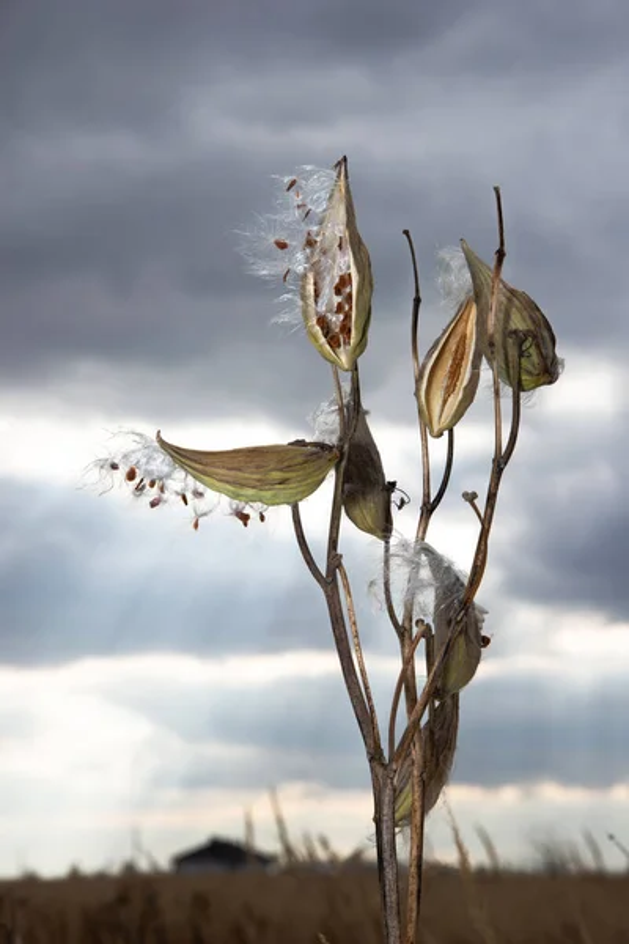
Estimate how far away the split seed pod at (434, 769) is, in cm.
148.0
